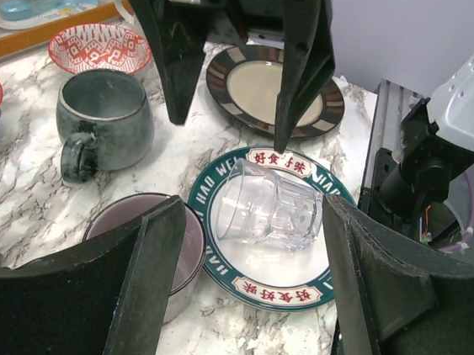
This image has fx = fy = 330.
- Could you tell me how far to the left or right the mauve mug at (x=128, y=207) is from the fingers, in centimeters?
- Laterally, the mauve mug at (x=128, y=207) lies away from the gripper tips by 10.7 cm to the left.
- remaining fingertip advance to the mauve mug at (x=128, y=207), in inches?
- Counting only the direction the gripper points, the mauve mug at (x=128, y=207) is ahead of the jaw tips by 2.4 in.
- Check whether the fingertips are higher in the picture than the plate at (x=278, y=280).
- Yes.
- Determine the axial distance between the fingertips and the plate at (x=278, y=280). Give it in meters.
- The axial distance from the jaws to the plate at (x=278, y=280) is 0.038 m.
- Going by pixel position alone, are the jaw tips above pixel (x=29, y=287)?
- Yes.
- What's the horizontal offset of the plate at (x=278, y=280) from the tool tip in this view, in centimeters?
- Laterally, the plate at (x=278, y=280) lies away from the gripper tips by 1.7 cm to the right.
